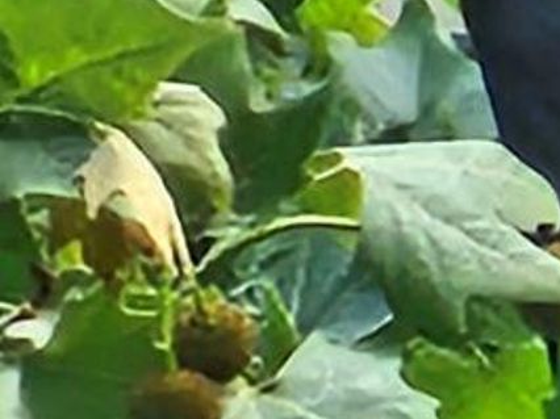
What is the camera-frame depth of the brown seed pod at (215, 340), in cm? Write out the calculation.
Opposite edges: (173, 339), (259, 339)
Actual size parallel to the image plane ≈ 2.1 cm
Size in the image = 259 - 173 = 86 px
Focal length ≈ 40850 px
Depth = focal length * actual size / size in the image = 40850 * 2.1 / 86 = 997.5 cm
